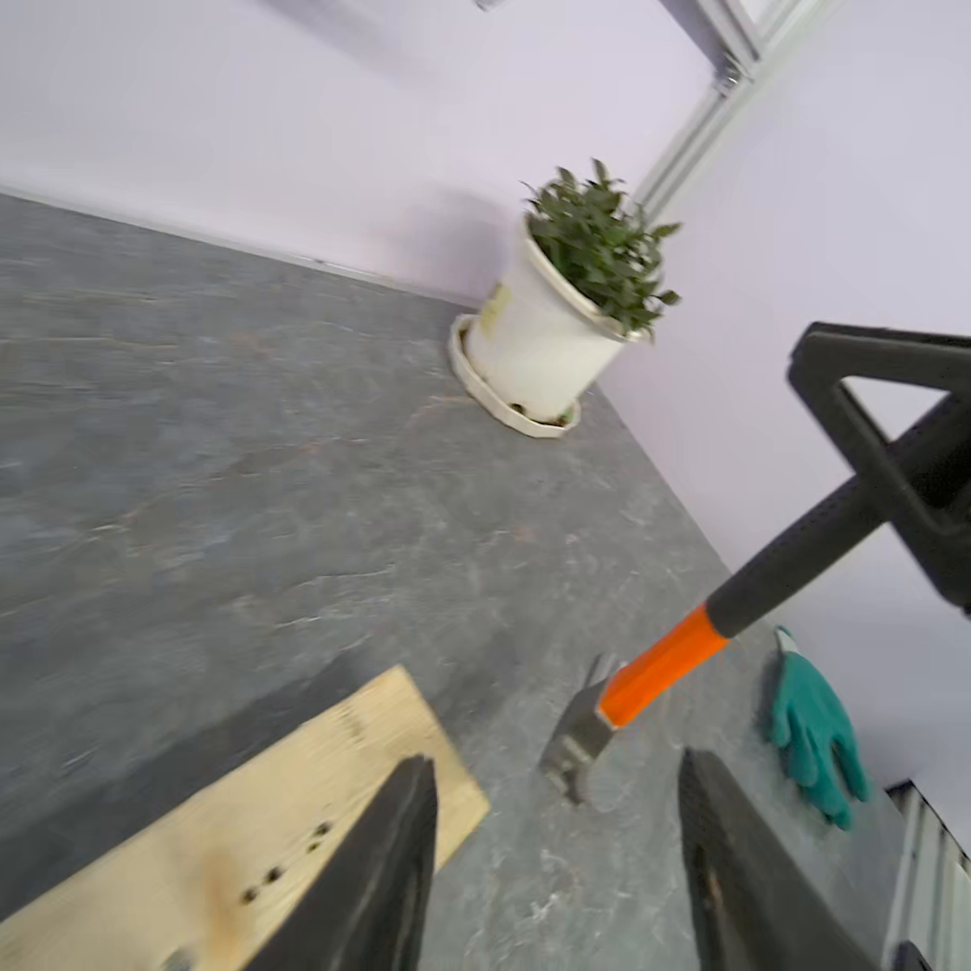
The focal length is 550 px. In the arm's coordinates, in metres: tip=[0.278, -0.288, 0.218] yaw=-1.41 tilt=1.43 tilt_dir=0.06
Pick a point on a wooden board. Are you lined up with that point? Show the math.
Wooden board: at (154, 898)
Spot straight below the gripper: below the image
Error right in the image ≈ -0.040 m
Error up in the image ≈ 0.020 m
Image right, in the arm's axes = (cos(yaw), sin(yaw)) = (cos(-1.41), sin(-1.41)) = (0.160, -0.987)
Image up, in the arm's axes = (-sin(yaw), cos(yaw)) = (0.987, 0.160)
Move = error right × image right + error up × image up = -0.040 × (0.160, -0.987) + 0.020 × (0.987, 0.160) = (0.013, 0.043) m
New position = tip + move = (0.278, -0.288) + (0.013, 0.043) = (0.291, -0.245) m
Distance to move = √(0.013² + 0.043²) = 0.045 m
Lined up (within 0.02 m)? 0.045 ≥ 0.02, so no
